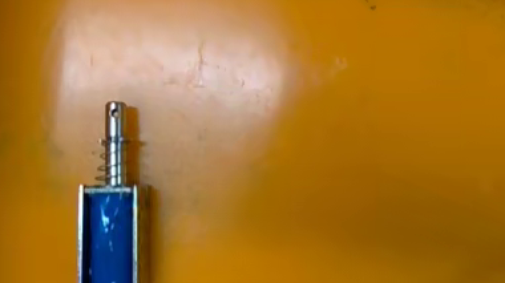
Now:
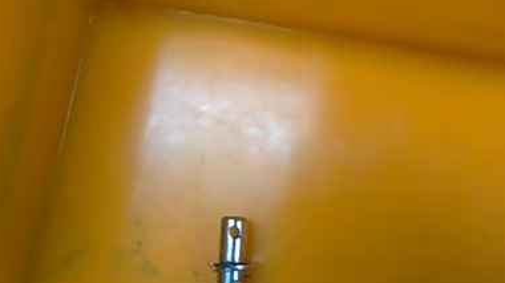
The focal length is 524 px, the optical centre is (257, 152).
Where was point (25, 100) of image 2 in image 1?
out of view
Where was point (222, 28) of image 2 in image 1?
out of view
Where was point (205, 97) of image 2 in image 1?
[90, 12]
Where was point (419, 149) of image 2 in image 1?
[261, 40]
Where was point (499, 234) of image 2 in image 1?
[325, 102]
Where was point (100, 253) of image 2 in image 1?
[17, 143]
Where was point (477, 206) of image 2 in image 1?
[308, 81]
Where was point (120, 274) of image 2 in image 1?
[34, 158]
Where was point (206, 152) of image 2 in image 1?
[95, 56]
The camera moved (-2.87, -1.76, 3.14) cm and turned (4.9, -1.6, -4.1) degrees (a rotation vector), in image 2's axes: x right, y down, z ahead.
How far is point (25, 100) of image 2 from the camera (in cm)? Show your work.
In image 1: out of view, so can't triangulate
Depth by eye: about 11.1 cm
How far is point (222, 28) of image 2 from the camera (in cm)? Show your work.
In image 1: out of view, so can't triangulate
Depth by eye: about 12.3 cm
